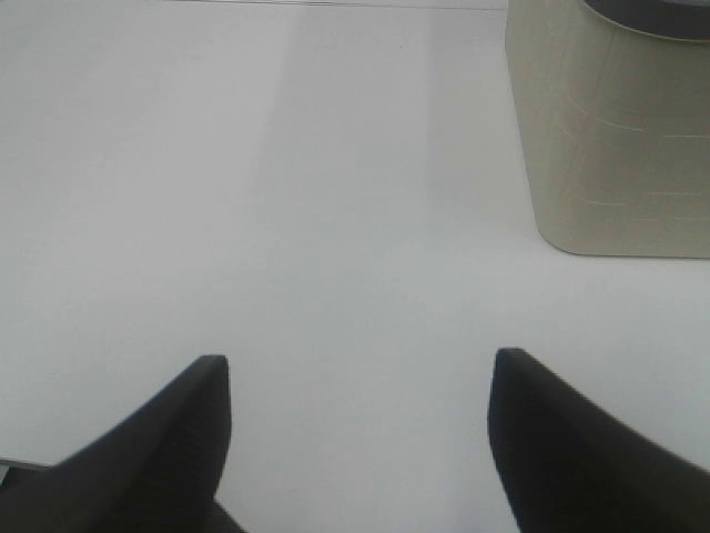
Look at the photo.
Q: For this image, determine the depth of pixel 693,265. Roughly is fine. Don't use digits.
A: Four hundred seven millimetres.
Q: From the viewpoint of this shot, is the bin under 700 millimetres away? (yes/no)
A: Yes.
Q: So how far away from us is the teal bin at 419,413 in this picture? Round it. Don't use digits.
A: Teal bin not found.
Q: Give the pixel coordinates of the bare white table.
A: 276,200
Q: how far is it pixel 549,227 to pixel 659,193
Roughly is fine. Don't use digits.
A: Eighty millimetres.
